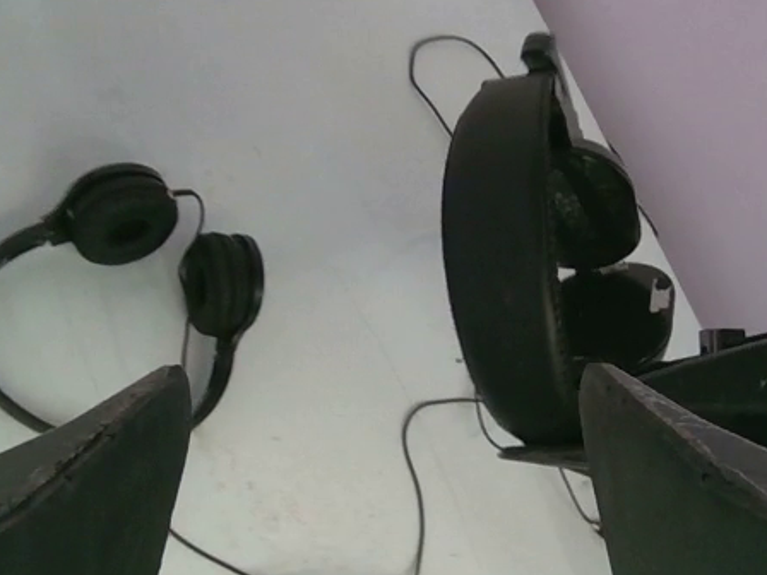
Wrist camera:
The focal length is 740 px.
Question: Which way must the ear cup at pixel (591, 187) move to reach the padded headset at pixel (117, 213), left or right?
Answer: left

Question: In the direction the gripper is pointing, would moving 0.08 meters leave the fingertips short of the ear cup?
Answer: yes

